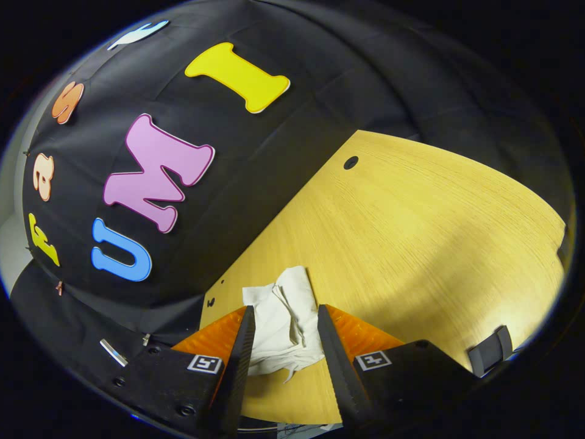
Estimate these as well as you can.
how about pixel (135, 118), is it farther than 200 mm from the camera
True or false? True
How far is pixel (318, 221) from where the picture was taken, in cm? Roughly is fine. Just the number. 53
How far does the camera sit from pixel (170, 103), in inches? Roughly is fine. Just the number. 15
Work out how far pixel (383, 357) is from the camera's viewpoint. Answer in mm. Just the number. 63
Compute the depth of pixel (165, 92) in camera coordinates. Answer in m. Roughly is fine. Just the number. 0.36
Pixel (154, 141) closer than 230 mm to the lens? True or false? False
